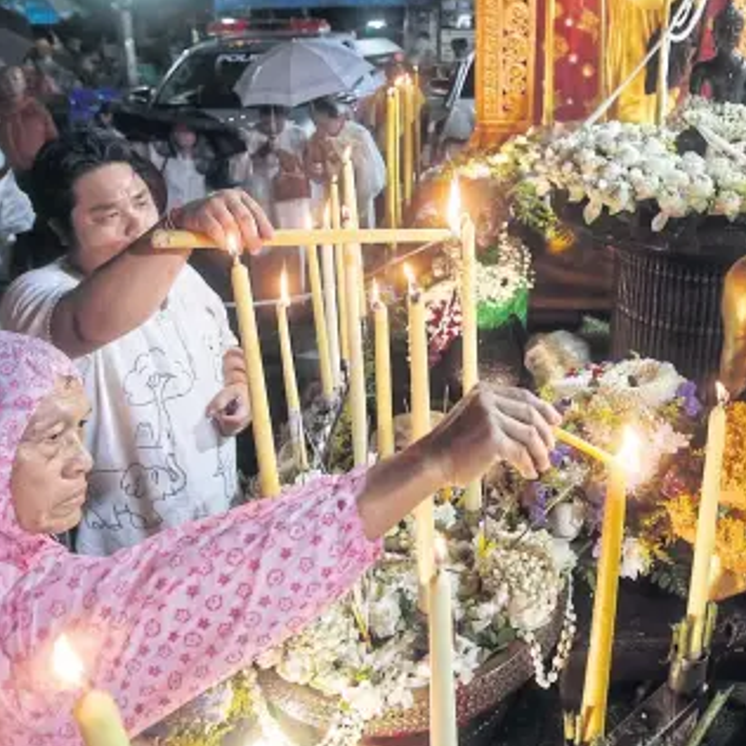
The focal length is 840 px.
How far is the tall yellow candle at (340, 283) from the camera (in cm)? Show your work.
Opposite edges: (335, 182), (347, 359)
Actual span ~ 38.2 cm
Span in pixels = sqrt((347 - 335)**2 + (359 - 182)**2) = 177 px
Depth = focal length * actual span / span in pixels = 840 * 38.2 / 177 = 181.3 cm
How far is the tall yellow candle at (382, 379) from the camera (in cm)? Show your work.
Opposite edges: (377, 285), (384, 457)
Actual span ~ 30.0 cm
Span in pixels = sqrt((384 - 377)**2 + (457 - 285)**2) = 172 px
Depth = focal length * actual span / span in pixels = 840 * 30.0 / 172 = 146.5 cm
